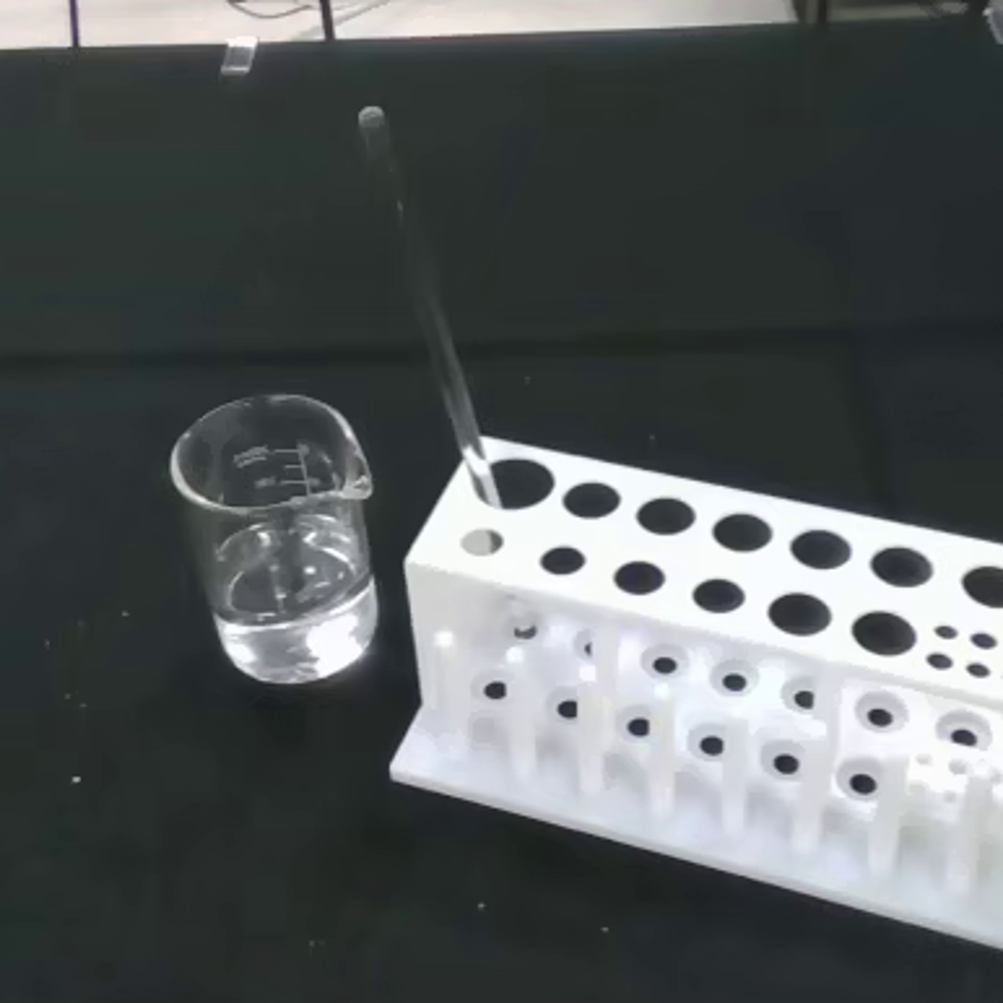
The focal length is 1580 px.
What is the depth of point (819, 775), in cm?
54.2
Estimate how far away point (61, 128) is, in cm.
96.5
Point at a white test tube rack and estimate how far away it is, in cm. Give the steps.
Location: (799, 697)
Edges: (690, 857), (766, 496)
Apparent size = sqrt((766 - 690)**2 + (857 - 496)**2) = 369 px
True size ~ 13.1 cm
Depth = focal length * true size / apparent size = 1580 * 13.1 / 369 = 56.1 cm
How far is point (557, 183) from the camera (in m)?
0.908
